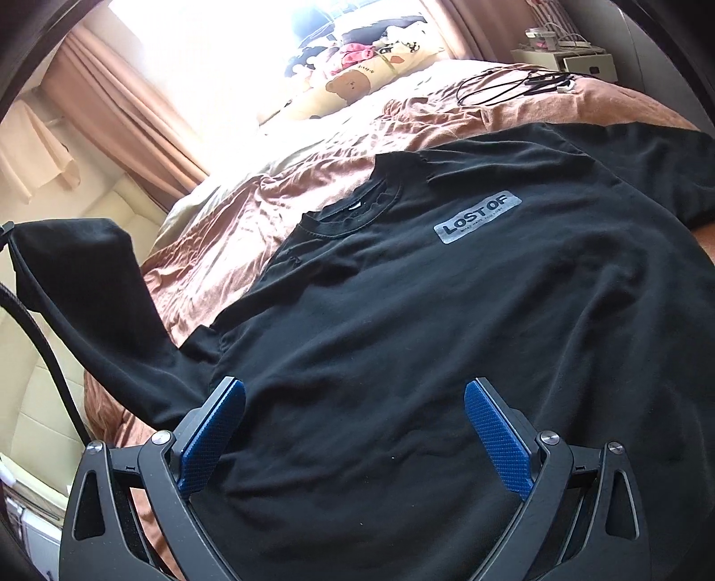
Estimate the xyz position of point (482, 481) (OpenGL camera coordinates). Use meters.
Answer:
(0.070, -0.097, -0.120)

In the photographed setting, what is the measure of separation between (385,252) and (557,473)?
10.25 inches

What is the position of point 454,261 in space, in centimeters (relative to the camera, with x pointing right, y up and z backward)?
(8.6, 3.7, -23.1)

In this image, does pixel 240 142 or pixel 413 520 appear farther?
pixel 240 142

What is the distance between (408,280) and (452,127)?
28.1cm

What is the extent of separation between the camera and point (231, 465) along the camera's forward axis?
21.9cm

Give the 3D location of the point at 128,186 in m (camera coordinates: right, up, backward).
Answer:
(-1.306, 0.684, -1.108)

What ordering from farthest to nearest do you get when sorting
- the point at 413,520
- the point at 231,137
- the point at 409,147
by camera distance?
the point at 231,137, the point at 409,147, the point at 413,520

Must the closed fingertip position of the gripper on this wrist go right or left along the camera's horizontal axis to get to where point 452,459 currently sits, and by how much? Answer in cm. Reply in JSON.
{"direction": "right", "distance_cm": 5.5}

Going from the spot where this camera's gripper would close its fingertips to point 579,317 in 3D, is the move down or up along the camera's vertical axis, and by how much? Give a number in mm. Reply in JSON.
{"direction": "up", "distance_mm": 28}

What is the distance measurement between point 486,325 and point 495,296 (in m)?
0.025

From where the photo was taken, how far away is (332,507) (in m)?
0.153

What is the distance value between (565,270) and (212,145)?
1573mm

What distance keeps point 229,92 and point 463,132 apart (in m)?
1.361

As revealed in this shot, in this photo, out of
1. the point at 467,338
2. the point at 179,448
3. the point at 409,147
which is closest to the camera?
the point at 179,448

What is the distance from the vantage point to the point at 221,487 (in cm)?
20.9

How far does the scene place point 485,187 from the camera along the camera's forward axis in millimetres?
259

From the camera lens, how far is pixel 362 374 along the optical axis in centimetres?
20.9

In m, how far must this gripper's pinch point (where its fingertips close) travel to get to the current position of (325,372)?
0.103

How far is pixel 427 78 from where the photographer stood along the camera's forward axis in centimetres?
70.4

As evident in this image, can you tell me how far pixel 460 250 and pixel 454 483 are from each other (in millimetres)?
186

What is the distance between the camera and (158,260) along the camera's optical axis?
2.751 ft

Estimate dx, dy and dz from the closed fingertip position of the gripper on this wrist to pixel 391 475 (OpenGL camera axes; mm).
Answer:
(22, -69, -21)

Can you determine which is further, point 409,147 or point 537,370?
point 409,147

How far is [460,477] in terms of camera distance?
0.422ft

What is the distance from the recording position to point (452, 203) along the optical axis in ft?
0.917

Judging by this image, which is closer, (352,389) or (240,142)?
(352,389)
